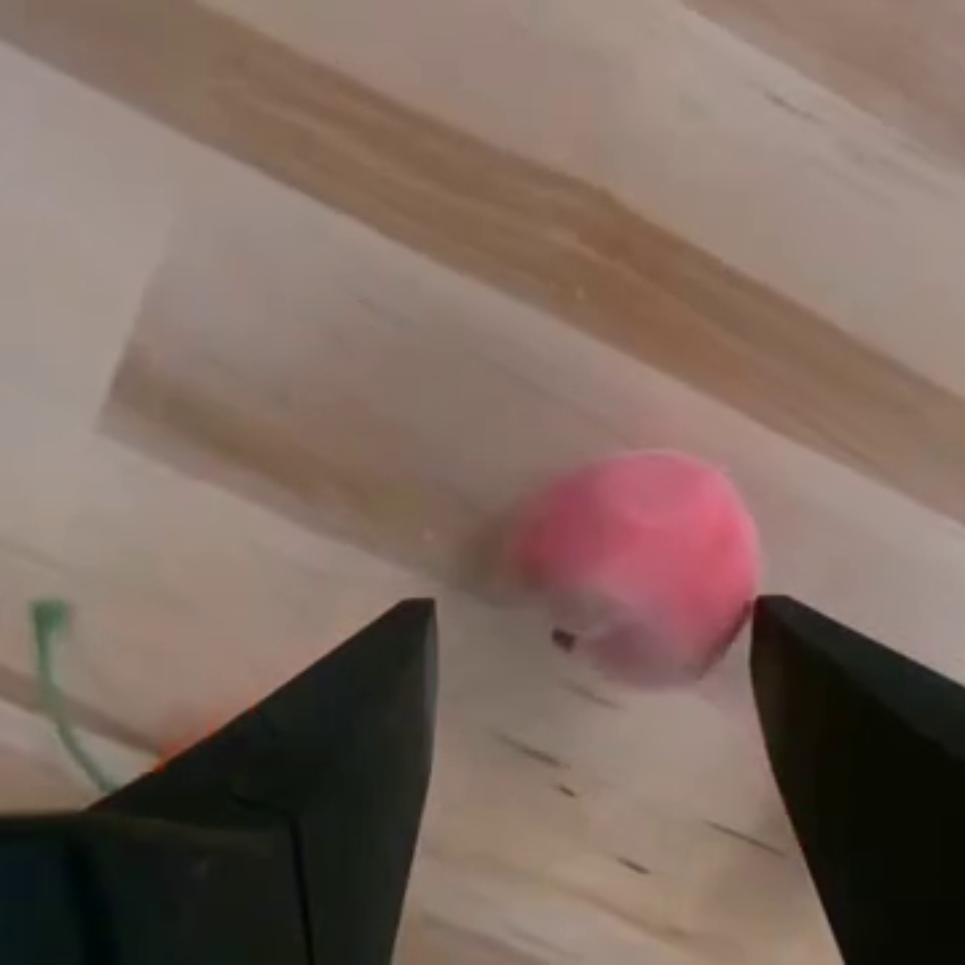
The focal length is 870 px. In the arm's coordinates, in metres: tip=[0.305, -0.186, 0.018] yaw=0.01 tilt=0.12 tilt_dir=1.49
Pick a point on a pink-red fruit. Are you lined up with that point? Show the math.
Pink-red fruit: at (639, 561)
Going straight down, the gripper lands at: (597, 591)
Error right in the image ≈ 0.006 m
Error up in the image ≈ 0.004 m
Image right, in the arm's axes = (cos(yaw), sin(yaw)) = (cos(0.01), sin(0.01)) = (1.000, 0.010)
Image up, in the arm's axes = (-sin(yaw), cos(yaw)) = (-0.010, 1.000)
Move = error right * image right + error up * image up = 0.006 * (1.000, 0.010) + 0.004 * (-0.010, 1.000) = (0.006, 0.004) m
New position = tip + move = (0.305, -0.186) + (0.006, 0.004) = (0.311, -0.182) m
Length of the move = sqrt(0.006^2 + 0.004^2) = 0.007 m
Lined up (within 0.02 m)? 0.007 < 0.02, so yes
